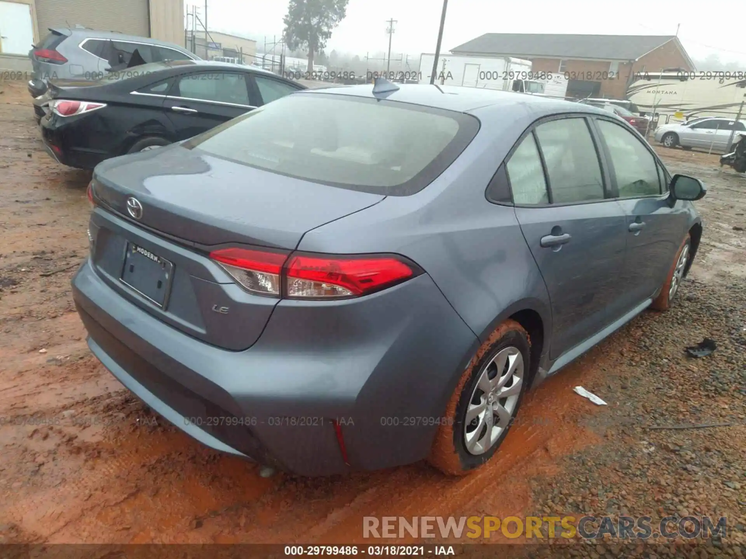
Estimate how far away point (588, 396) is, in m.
3.275
